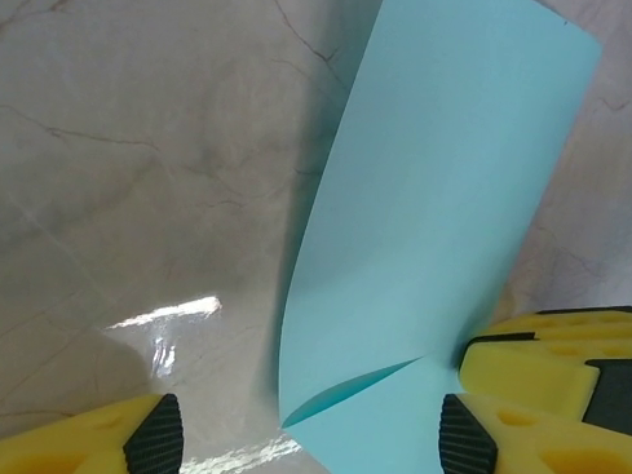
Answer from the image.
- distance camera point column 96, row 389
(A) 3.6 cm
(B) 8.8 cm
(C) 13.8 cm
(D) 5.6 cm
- B
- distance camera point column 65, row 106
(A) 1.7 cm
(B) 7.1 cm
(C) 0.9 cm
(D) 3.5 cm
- B
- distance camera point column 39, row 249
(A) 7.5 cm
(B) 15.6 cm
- A
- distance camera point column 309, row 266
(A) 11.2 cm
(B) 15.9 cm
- A
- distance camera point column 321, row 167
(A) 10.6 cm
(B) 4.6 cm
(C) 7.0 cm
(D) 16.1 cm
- A
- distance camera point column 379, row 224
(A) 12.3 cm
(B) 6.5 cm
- A
